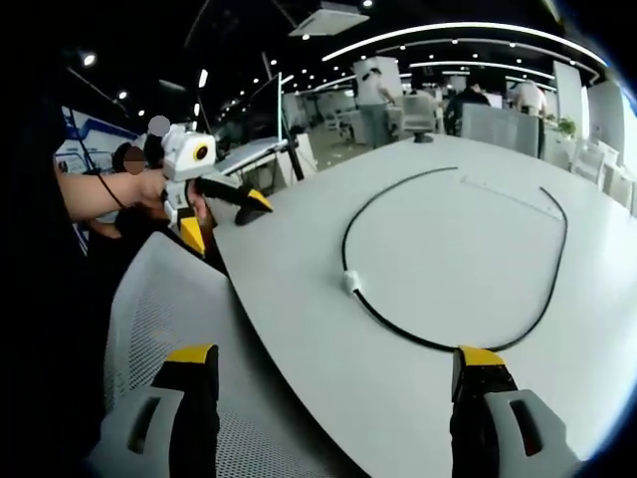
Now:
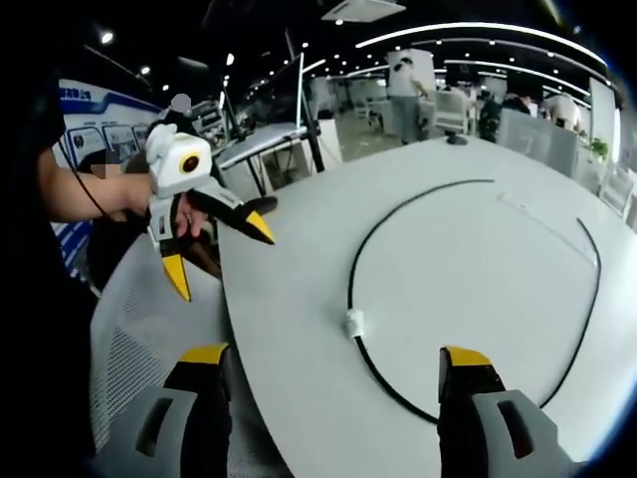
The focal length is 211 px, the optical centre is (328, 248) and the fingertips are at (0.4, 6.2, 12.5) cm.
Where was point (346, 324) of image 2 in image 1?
[345, 283]
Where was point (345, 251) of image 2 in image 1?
[334, 233]
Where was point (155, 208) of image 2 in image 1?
[171, 189]
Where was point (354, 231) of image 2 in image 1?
[340, 219]
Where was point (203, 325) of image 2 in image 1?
[215, 309]
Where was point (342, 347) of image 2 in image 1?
[343, 300]
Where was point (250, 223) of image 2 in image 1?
[251, 197]
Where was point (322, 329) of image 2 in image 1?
[323, 290]
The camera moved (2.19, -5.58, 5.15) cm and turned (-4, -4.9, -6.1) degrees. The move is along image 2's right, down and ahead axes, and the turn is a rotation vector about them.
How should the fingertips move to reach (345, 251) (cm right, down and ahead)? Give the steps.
In image 1: (334, 233)
Lens distortion: small
Without the rotation = (334, 233) rotated by (4, 4.9, 6.1) degrees = (355, 220)
Parallax in y = 220 - 251 = -31 px
Pixels from centre = 220 - 248 = -28 px
Depth = (focal length * move down - pixels from centre * move ahead) / parallax = (211 * (-5.58) - (-28) * 5.15) / (-31) = (-1177.38 - (-144.2)) / (-31) = -1033.18 / (-31) = 33.3 cm
Right of the camera = (x - centre x) * depth / focal length = (345 - 328) * 33.3 / 211 = 2.7 cm
Down from the camera = (y - centre y) * depth / focal length = (251 - 248) * 33.3 / 211 = 0.5 cm
Offset = (right, down, depth) - fingertips = (2.7, 0.5, 33.3) - (0.4, 6.2, 12.5) = (2.3, -5.7, 20.8) cm
Between the fingers? no
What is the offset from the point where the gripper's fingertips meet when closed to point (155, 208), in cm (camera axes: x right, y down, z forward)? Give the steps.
In image 1: (171, 189)
Lens distortion: too large to triangulate
Depth by eye ~ 16.4 cm
Right of the camera ~ -18.2 cm
Down from the camera ~ -4.2 cm
Offset = (right, down, depth) - fingertips = (-18.2, -4.2, 16.4) - (0.4, 6.2, 12.5) = (-18.6, -10.4, 3.9) cm
Between the fingers? no
